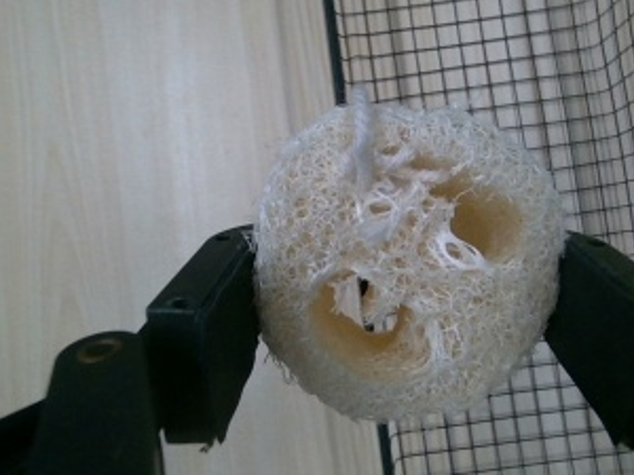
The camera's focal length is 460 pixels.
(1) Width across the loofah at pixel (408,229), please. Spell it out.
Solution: five centimetres
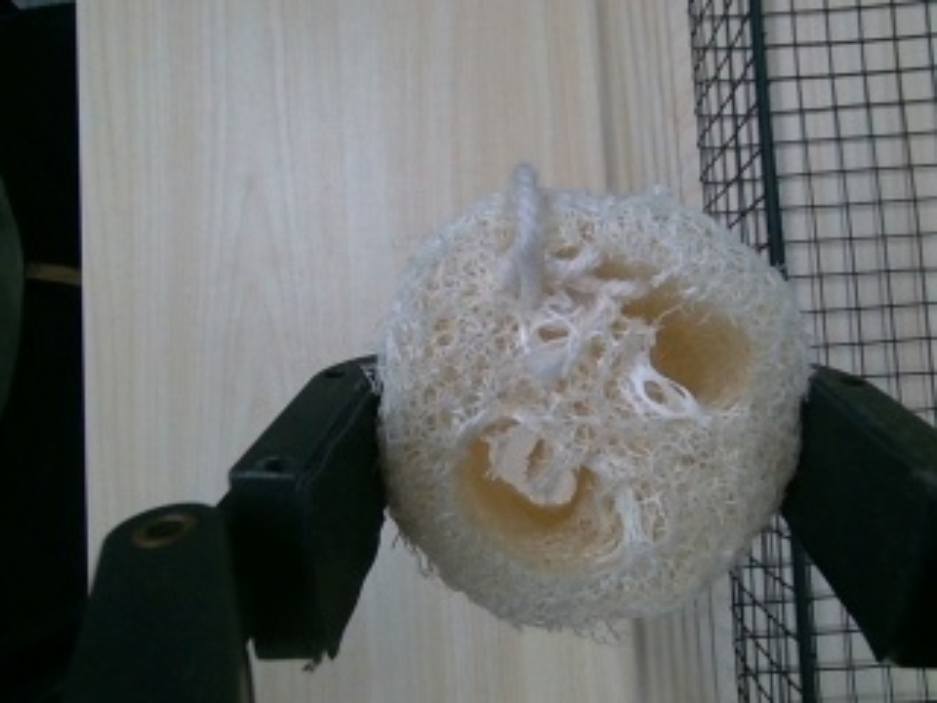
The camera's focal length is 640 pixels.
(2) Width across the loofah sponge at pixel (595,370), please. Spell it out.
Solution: five centimetres
